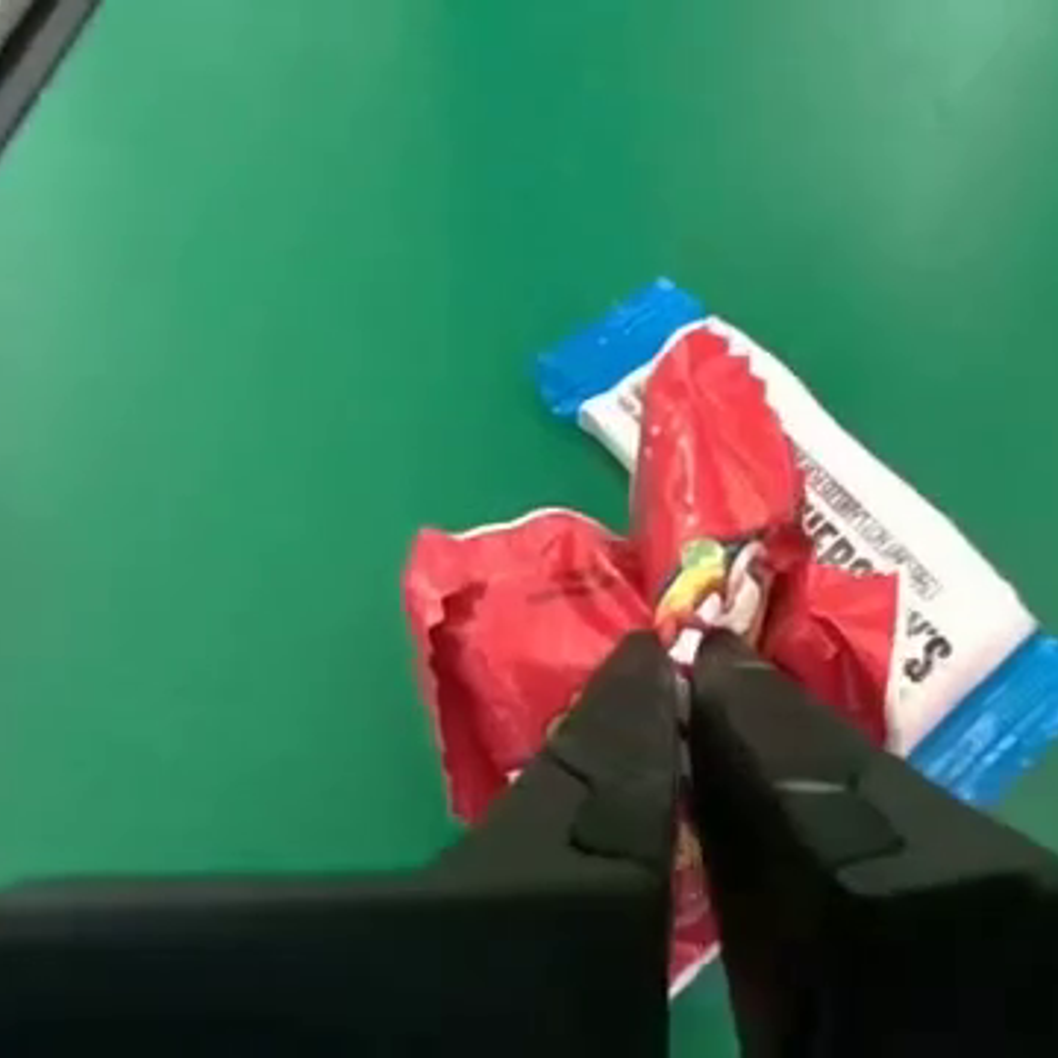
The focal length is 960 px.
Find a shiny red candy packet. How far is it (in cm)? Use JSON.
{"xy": [533, 589], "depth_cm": 11.5}
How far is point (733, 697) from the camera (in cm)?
8.5
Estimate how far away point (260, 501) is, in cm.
15.8
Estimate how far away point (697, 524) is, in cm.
10.7
